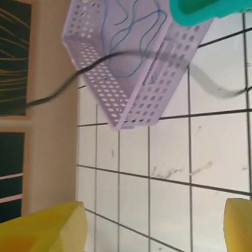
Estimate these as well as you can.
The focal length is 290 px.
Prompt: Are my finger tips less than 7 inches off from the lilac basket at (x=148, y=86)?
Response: no

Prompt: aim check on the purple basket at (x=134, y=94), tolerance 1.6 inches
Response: no

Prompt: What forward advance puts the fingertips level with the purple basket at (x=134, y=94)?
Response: About 30.1 centimeters along the axis.

